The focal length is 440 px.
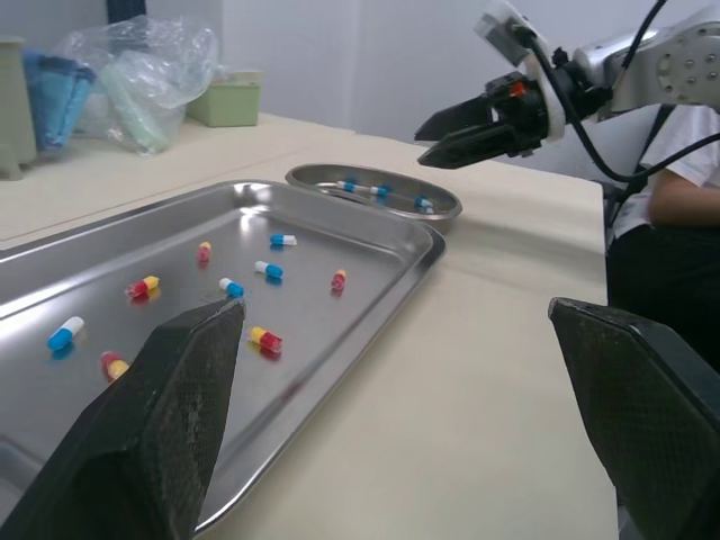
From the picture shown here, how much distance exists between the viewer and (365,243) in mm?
371

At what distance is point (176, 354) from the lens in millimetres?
69

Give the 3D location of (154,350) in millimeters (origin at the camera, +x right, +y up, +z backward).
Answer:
(-33, -13, -71)

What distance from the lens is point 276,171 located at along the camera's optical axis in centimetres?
54.1

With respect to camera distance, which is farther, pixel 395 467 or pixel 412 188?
pixel 412 188

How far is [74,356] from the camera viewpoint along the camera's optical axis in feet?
0.727

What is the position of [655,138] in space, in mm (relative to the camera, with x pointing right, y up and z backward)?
(609, 274, -916)

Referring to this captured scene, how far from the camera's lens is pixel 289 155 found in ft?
1.986

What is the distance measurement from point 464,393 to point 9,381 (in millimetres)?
218

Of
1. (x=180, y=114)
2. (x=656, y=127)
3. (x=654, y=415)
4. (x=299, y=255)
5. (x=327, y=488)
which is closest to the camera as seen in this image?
(x=654, y=415)

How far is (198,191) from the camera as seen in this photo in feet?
1.261

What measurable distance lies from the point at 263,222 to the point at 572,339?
33.3 centimetres

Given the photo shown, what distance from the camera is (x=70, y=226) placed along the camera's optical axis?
0.351 meters

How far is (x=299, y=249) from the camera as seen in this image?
0.353 meters

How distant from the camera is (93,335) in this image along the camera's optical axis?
0.236 meters

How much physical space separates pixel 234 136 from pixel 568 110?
483 mm

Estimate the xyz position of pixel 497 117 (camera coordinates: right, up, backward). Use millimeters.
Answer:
(112, 127, -369)

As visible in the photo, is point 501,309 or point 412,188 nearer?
point 501,309

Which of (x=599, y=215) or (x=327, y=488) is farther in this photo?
(x=599, y=215)

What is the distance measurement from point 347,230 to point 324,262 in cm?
5.4

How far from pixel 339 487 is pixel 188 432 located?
12.1cm

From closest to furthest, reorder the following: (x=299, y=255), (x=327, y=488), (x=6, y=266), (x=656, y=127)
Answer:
(x=327, y=488) < (x=6, y=266) < (x=299, y=255) < (x=656, y=127)

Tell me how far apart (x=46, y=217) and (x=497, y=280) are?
0.369 metres
